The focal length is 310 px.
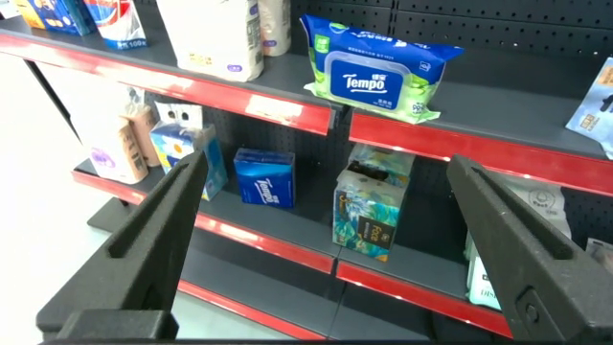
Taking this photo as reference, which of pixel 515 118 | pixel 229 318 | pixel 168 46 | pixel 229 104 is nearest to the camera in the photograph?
pixel 515 118

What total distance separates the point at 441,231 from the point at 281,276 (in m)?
0.640

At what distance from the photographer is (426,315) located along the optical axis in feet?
3.366

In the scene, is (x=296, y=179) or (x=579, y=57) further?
(x=296, y=179)

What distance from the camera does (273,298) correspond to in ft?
3.694

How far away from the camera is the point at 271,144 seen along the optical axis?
3.352 feet

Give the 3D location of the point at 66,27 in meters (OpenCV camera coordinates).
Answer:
(-0.540, -0.338, 0.700)

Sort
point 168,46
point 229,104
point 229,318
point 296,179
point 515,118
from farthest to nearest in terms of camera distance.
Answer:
point 229,318 > point 296,179 > point 168,46 > point 229,104 > point 515,118

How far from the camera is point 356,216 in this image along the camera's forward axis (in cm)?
65.9

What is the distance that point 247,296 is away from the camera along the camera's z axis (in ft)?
3.761

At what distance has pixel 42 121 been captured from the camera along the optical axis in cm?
155.5

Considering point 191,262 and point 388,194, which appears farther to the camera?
point 191,262

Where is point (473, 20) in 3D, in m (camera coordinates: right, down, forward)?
(0.315, -0.293, 0.581)

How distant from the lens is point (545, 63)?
0.551m

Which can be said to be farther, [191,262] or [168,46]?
[191,262]

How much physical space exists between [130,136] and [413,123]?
84.1 cm

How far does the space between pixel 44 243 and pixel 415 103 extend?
169.5 centimetres

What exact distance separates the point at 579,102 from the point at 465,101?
0.166m

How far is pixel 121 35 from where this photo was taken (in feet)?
2.015

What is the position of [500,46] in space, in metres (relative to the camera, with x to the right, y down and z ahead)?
(0.370, -0.248, 0.589)

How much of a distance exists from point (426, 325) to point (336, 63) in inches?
36.73

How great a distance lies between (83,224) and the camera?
4.963 feet

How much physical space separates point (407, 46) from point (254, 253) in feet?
3.552
